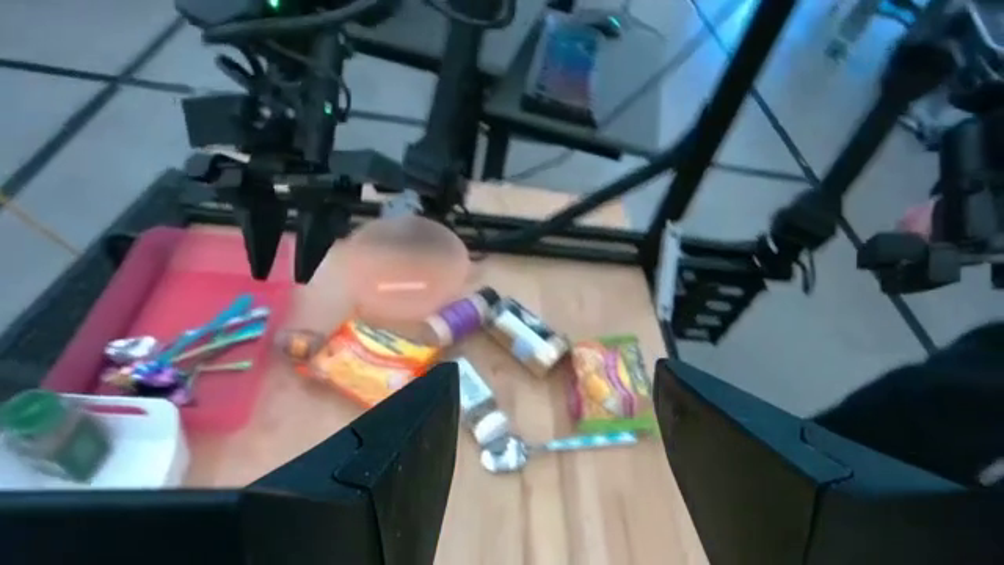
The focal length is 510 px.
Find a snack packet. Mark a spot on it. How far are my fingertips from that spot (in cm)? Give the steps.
Where the fingertips would meet: pixel (553, 376), depth ≈ 11.0 cm
Snack packet: pixel (612, 386), depth ≈ 64.7 cm
Forward = object depth − fingertip depth = 64.7 − 11.0 = 53.7 cm
Right of the fingertips ≈ 12.5 cm
Down from the fingertips ≈ 10.7 cm
Distance = √(forward² + right² + down²) = √(53.7² + 12.5² + 10.7²) = 56.2 cm
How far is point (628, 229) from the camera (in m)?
0.902
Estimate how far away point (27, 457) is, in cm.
45.9
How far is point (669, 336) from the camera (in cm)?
77.9
